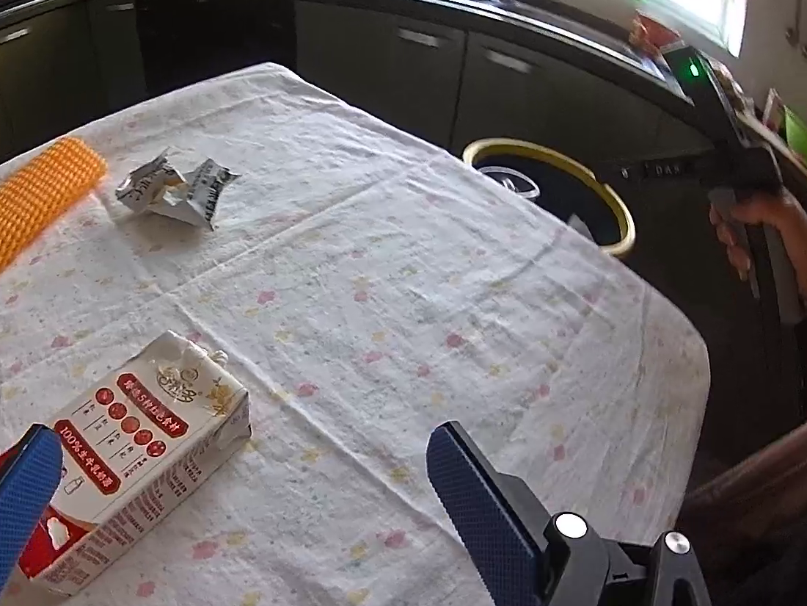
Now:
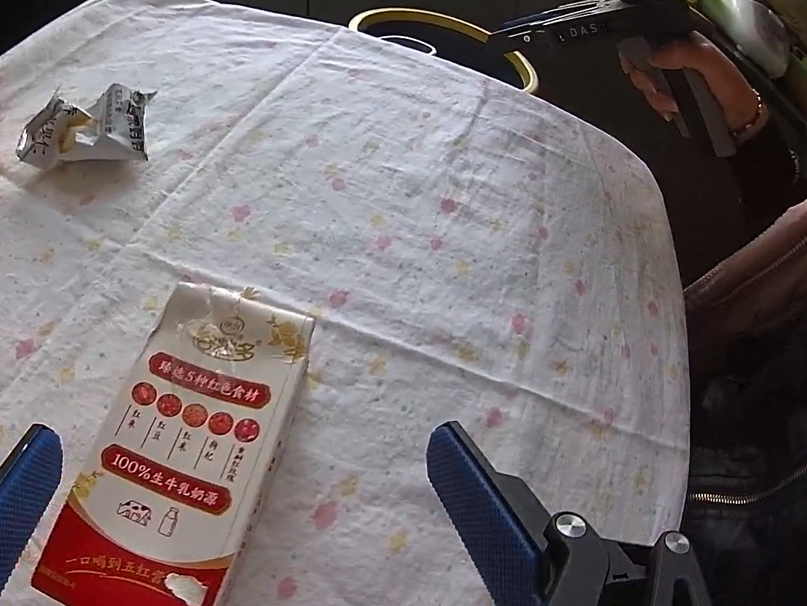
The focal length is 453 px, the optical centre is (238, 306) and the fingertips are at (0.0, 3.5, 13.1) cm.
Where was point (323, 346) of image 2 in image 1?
[273, 423]
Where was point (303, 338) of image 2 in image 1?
[231, 401]
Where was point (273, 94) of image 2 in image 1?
[347, 201]
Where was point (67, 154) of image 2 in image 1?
[154, 206]
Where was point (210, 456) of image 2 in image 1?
[123, 455]
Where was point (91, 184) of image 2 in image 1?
[163, 236]
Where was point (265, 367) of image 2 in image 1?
[195, 412]
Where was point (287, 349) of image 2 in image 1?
[216, 405]
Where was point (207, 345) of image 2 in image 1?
[166, 381]
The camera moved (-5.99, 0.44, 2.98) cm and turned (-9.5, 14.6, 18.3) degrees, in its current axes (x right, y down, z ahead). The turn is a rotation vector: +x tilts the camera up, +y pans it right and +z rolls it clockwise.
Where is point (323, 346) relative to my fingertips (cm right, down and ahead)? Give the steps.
Match in image 1: (273, 423)
Lens distortion: small
Corrected for the turn = (273, 423) rotated by (9.5, -14.6, -18.3) degrees = (182, 348)
Parallax in x = 182 − 323 = -141 px
Pixels from centre = 182 − 238 = -56 px
Depth = (focal length × move right − pixels from centre × move ahead) ÷ parallax = (453 × (-5.99) − (-56) × 2.98) ÷ (-141) = (-2713.47 − (-166.88)) ÷ (-141) = -2546.59 ÷ (-141) = 18.1 cm
Right of the camera = (x − centre x) × depth ÷ focal length = (323 − 238) × 18.1 ÷ 453 = 3.4 cm
Down from the camera = (y − centre y) × depth ÷ focal length = (346 − 306) × 18.1 ÷ 453 = 1.6 cm
Offset = (right, down, depth) − fingertips = (3.4, 1.6, 18.1) − (0.0, 3.5, 13.1) = (3.4, -1.9, 5.0) cm
Is that point where the fingertips would close? no
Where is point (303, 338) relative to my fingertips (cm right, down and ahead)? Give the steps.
Match in image 1: (231, 401)
Lens distortion: small
Corrected for the turn = (231, 401) rotated by (9.5, -14.6, -18.3) degrees = (135, 343)
Parallax in x = 135 − 303 = -168 px
Pixels from centre = 135 − 238 = -103 px
Depth = (focal length × move right − pixels from centre × move ahead) ÷ parallax = (453 × (-5.99) − (-103) × 2.98) ÷ (-168) = (-2713.47 − (-306.94)) ÷ (-168) = -2406.53 ÷ (-168) = 14.3 cm
Right of the camera = (x − centre x) × depth ÷ focal length = (303 − 238) × 14.3 ÷ 453 = 2.1 cm
Down from the camera = (y − centre y) × depth ÷ focal length = (338 − 306) × 14.3 ÷ 453 = 1.0 cm
Offset = (right, down, depth) − fingertips = (2.1, 1.0, 14.3) − (0.0, 3.5, 13.1) = (2.1, -2.5, 1.2) cm
Is that point where the fingertips would close? no
